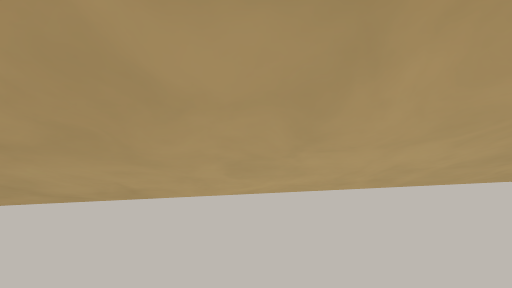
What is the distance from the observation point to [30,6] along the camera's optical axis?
12.70 inches

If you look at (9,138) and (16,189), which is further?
(16,189)

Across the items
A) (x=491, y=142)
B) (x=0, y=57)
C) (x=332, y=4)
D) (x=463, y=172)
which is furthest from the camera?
(x=463, y=172)

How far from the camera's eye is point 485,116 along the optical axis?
69.1 cm

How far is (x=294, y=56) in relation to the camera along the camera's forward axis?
43.3cm

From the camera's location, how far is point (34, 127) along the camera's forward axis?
0.62m

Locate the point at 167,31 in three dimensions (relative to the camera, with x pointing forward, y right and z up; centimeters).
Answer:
(37.0, -16.6, 21.1)

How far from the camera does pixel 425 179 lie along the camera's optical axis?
4.581 ft

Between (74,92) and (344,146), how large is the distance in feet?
3.02

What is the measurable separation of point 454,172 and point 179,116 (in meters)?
1.69

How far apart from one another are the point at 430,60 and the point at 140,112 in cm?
76.3

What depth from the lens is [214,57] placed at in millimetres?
425

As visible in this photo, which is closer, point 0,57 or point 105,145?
point 0,57

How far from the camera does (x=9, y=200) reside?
4.438 feet

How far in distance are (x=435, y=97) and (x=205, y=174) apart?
1.00m

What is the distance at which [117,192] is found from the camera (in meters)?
1.31

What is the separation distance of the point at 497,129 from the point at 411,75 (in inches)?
25.18

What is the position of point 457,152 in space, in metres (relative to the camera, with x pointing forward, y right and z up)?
(0.976, 0.997, -0.042)

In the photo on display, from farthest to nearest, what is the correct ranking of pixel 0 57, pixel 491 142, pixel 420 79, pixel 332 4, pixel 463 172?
pixel 463 172 > pixel 491 142 > pixel 420 79 > pixel 0 57 > pixel 332 4

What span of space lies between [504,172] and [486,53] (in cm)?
151.0

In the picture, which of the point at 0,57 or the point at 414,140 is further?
the point at 414,140

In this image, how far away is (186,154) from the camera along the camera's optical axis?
0.84m

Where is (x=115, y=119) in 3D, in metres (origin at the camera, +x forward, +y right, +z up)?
(0.603, -0.429, 0.075)
